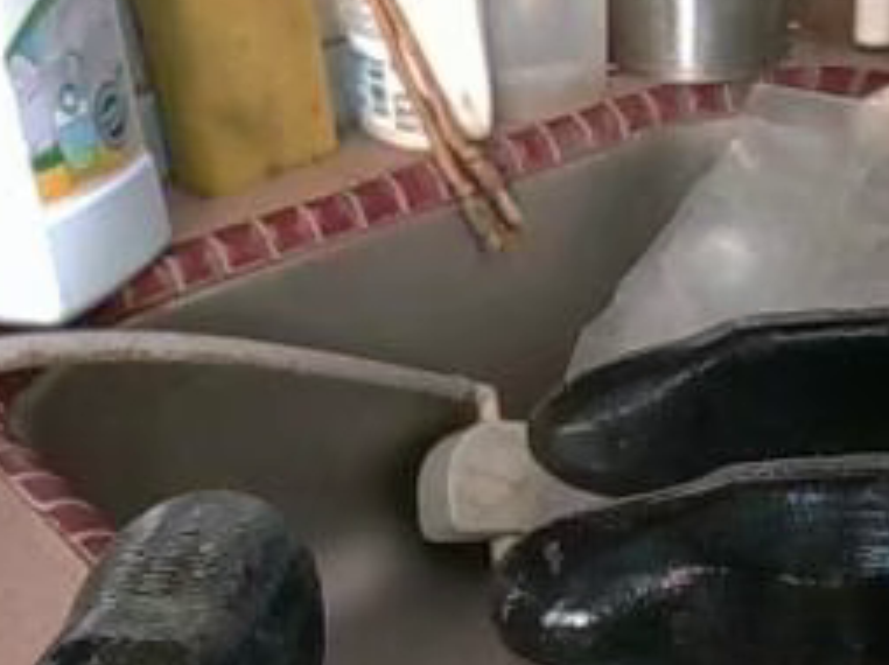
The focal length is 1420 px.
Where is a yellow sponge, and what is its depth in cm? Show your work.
Position in the image: (222, 1)
Edges: (156, 78), (319, 38)
Span in pixels = sqrt((319 - 156)**2 + (78 - 38)**2) = 168 px
Actual span ~ 6.7 cm
Distance from the camera = focal length * actual span / span in pixels = 1420 * 6.7 / 168 = 56.6 cm
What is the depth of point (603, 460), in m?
0.22
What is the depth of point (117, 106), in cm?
45.5
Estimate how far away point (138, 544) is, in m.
0.10
